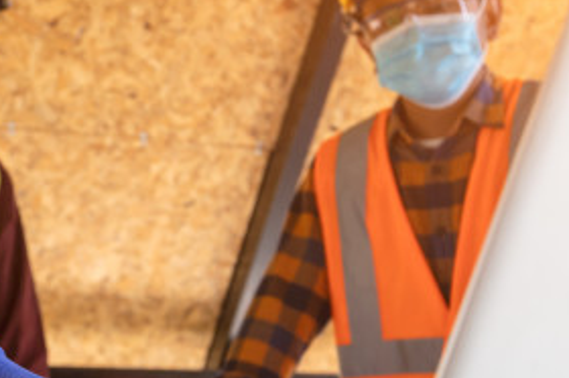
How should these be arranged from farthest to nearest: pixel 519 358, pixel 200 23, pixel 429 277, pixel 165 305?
pixel 165 305 > pixel 200 23 > pixel 429 277 > pixel 519 358

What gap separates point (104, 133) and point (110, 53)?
0.32 meters

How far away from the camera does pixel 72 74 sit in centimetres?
399

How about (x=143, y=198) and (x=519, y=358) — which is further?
(x=143, y=198)

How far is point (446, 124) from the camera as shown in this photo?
117 inches

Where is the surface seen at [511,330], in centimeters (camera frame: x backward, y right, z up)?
(-51, 10, -6)

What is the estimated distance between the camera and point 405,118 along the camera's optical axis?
9.89 feet

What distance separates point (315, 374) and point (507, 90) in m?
2.27

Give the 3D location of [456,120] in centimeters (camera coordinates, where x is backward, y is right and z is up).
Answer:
(-292, 42, 17)

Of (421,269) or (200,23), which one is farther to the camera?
(200,23)

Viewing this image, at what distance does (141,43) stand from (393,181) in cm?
149

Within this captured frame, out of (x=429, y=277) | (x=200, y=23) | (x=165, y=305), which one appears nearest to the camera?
(x=429, y=277)

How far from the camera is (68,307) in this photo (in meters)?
4.61

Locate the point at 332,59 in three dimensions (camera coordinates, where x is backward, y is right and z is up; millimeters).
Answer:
(-4005, 160, 441)

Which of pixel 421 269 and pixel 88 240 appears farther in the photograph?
pixel 88 240

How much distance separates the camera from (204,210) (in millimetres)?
4442

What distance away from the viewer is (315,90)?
4.06 m

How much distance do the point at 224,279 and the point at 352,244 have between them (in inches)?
77.1

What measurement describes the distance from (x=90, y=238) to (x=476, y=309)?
4043mm

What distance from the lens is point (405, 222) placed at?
2.73m

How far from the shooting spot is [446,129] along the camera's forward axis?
2961mm

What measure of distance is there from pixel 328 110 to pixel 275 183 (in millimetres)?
335

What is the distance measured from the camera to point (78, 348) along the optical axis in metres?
4.70
